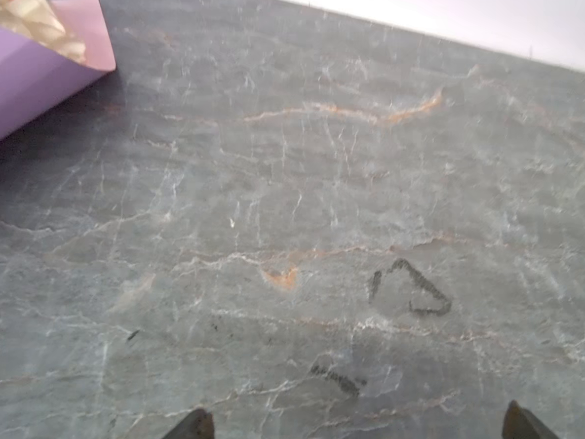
The depth at pixel (538,174) is 0.236 m.
The distance between the lens and pixel (534,358) is 0.158 m.
Seen from the camera, pixel (189,371) lies at a depth of 0.168 m.
